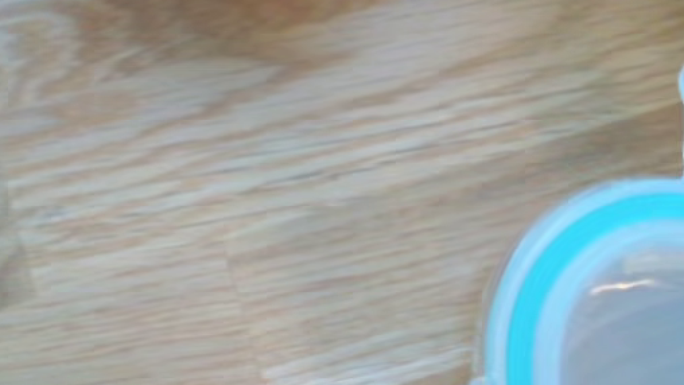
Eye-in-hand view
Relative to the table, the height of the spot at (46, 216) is 0.0 in.
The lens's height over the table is 8.7 in.
